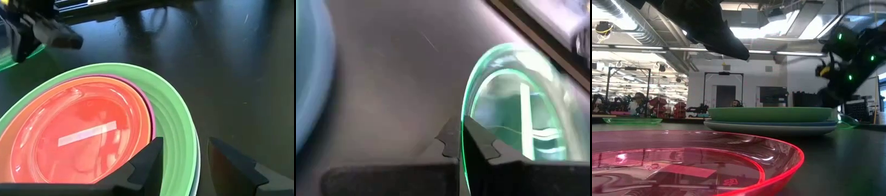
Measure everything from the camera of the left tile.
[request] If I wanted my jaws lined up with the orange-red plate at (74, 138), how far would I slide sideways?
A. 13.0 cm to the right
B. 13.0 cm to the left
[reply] B. 13.0 cm to the left
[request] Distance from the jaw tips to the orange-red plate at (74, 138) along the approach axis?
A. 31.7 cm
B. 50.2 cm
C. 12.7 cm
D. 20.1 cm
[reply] C. 12.7 cm
